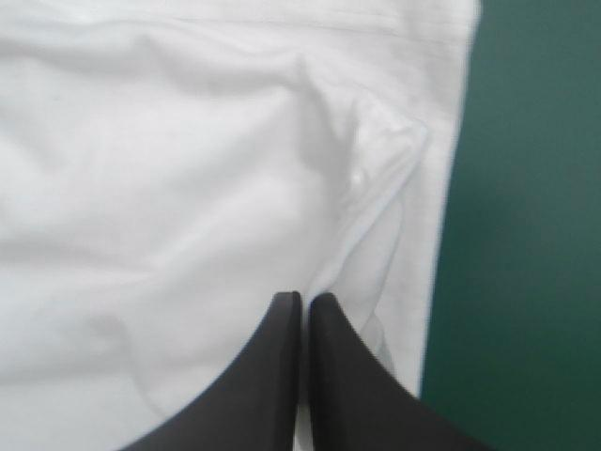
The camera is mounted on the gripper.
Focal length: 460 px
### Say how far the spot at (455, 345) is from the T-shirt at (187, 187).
12.9 cm

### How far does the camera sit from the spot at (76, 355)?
22.9 cm

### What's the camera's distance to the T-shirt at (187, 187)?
19.6 cm

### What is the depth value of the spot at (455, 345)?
19.1 cm

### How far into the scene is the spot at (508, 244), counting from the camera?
17.8 cm

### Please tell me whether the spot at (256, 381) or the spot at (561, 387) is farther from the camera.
the spot at (561, 387)

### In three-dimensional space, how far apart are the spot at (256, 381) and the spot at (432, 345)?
13.4 cm

